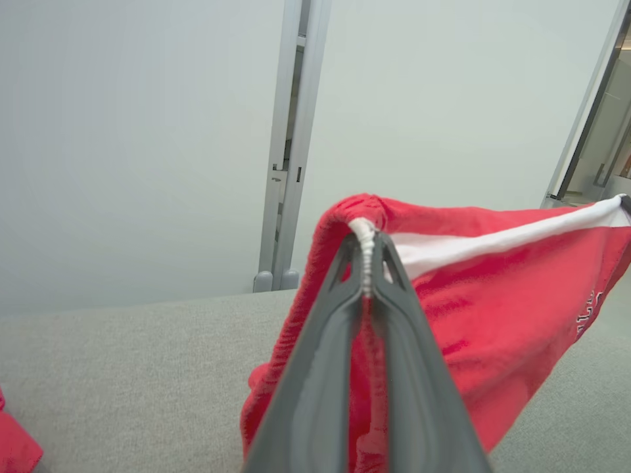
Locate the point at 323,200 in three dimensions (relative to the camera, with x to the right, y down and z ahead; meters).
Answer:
(0.019, -0.087, 0.769)

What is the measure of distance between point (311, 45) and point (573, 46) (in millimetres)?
814

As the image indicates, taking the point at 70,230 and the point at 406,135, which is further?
the point at 406,135

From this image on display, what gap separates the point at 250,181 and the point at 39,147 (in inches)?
13.33

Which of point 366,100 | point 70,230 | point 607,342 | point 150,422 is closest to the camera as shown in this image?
point 150,422

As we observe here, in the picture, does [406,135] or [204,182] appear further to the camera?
[406,135]

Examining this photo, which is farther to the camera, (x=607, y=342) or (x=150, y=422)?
(x=607, y=342)

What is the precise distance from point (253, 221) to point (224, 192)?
0.292 ft

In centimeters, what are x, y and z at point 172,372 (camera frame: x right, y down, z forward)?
(-14.0, 13.5, 33.9)

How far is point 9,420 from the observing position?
0.235 m

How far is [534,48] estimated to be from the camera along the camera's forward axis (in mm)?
785

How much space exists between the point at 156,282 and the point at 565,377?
29.26 inches

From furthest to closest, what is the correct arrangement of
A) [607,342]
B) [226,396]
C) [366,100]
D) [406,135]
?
[406,135] > [366,100] > [607,342] > [226,396]

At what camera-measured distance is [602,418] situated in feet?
1.126

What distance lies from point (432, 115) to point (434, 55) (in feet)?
0.448

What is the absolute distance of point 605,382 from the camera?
400 mm

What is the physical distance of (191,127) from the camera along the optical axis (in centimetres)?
61.0

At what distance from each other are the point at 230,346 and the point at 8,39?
54.1cm

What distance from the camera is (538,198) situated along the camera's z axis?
3.483ft

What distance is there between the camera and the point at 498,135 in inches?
34.53

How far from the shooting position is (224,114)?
2.028 feet

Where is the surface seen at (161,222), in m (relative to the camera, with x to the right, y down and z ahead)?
(-0.297, -0.028, 0.664)

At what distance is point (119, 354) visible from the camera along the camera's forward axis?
0.355m
